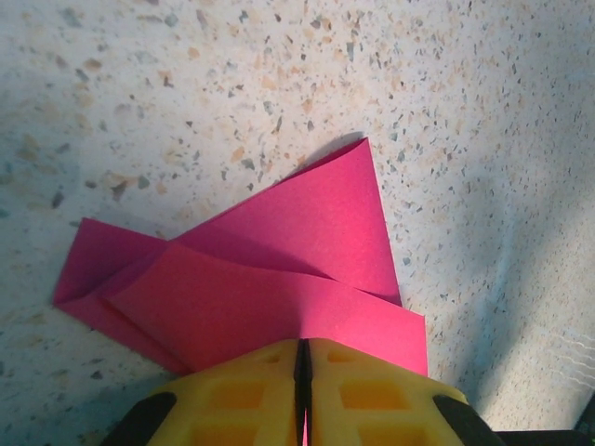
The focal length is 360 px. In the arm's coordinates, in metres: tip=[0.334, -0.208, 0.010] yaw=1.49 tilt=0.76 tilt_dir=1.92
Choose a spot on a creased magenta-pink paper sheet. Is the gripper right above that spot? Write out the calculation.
Creased magenta-pink paper sheet: at (292, 264)
Spot straight below the gripper: (296, 351)
Offset right in the picture ≈ -0.004 m
Offset up in the picture ≈ 0.025 m
Picture right, in the arm's axes = (cos(yaw), sin(yaw)) = (cos(1.49), sin(1.49)) = (0.081, 0.997)
Picture up, in the arm's axes = (-sin(yaw), cos(yaw)) = (-0.997, 0.081)
Move = offset right * picture right + offset up * picture up = -0.004 * (0.081, 0.997) + 0.025 * (-0.997, 0.081) = (-0.025, -0.002) m
New position = tip + move = (0.334, -0.208) + (-0.025, -0.002) = (0.309, -0.210) m
Distance to move = sqrt((-0.025)^2 + (-0.002)^2) = 0.025 m
Lined up (within 0.02 m)? 0.025 >= 0.02, so no
